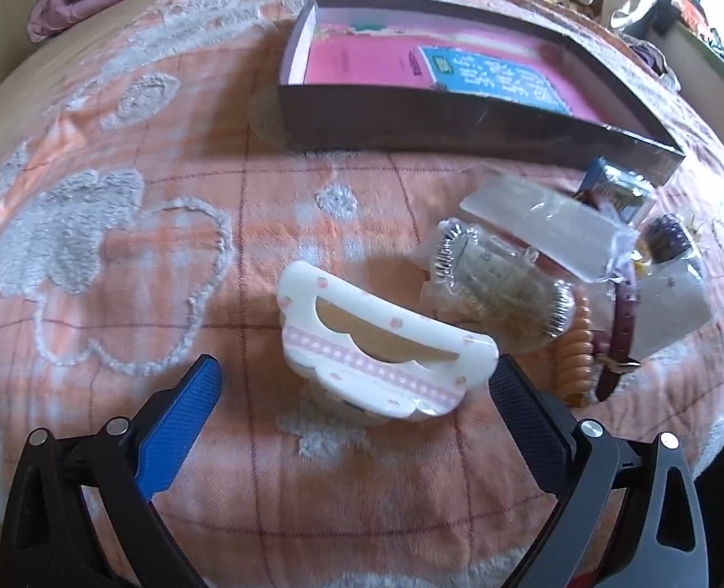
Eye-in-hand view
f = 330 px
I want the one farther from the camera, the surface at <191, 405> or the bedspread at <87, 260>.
It's the bedspread at <87, 260>.
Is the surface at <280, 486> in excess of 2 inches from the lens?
Yes.
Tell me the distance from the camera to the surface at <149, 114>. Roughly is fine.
Close to 7 inches.
